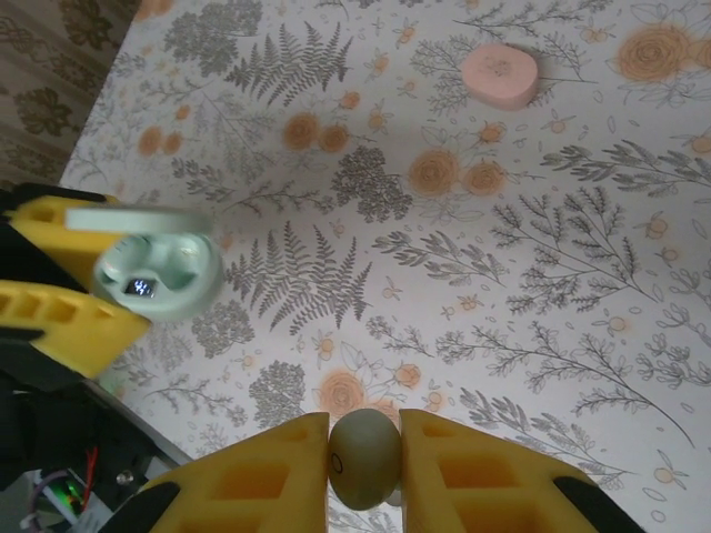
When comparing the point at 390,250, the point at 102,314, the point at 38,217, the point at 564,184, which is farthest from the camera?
the point at 390,250

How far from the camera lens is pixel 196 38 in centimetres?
52.7

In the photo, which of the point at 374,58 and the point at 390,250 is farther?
the point at 374,58

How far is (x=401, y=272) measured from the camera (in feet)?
1.139

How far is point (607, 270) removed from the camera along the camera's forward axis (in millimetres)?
286

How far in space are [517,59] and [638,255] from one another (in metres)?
0.165

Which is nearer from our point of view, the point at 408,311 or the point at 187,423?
the point at 408,311

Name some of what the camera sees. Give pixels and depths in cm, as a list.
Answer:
- pale earbud (363,453): 8.3 cm

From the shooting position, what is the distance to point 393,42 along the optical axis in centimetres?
40.1

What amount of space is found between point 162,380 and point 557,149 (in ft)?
1.339

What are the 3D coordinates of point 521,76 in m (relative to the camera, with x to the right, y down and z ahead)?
(0.119, -0.139, 0.314)

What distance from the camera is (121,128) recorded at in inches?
21.61

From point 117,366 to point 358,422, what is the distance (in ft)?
1.493

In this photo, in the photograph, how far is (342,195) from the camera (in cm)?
38.6

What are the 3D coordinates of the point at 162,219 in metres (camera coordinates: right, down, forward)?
(-0.071, -0.017, 0.157)

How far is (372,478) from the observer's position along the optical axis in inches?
3.23

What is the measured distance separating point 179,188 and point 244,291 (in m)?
0.160

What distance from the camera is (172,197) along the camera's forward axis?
479 mm
